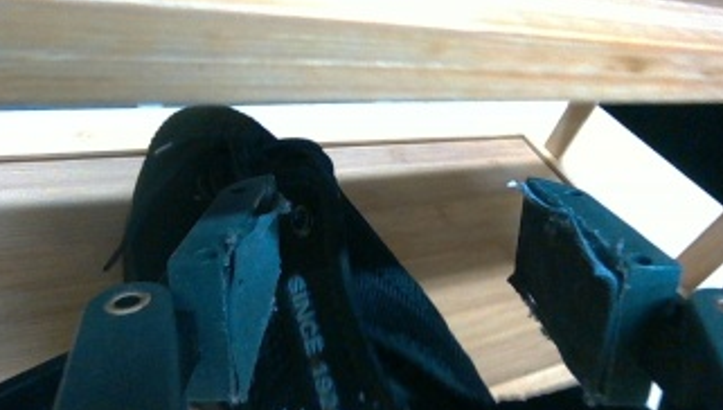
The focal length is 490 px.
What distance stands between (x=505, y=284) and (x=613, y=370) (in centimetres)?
22.6

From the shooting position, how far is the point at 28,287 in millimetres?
215

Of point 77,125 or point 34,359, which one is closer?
point 34,359

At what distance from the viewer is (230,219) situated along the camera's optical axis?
83mm

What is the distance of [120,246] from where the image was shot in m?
0.24

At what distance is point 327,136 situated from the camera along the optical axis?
14.08 inches

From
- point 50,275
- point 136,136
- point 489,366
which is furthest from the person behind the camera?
point 136,136

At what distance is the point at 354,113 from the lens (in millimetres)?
389

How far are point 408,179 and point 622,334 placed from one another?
0.899ft

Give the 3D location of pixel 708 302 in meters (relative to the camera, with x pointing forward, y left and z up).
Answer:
(0.065, -0.046, -0.013)

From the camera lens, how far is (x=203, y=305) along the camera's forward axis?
71mm

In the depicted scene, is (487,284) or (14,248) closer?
(14,248)

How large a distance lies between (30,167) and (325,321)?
0.717ft

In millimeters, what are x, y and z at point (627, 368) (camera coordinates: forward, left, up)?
(78, -41, -25)

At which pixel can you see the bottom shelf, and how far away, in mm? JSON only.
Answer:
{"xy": [10, 242], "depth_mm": 228}

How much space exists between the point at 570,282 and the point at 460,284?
0.679 ft

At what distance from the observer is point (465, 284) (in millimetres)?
289

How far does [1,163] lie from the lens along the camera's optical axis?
0.26m
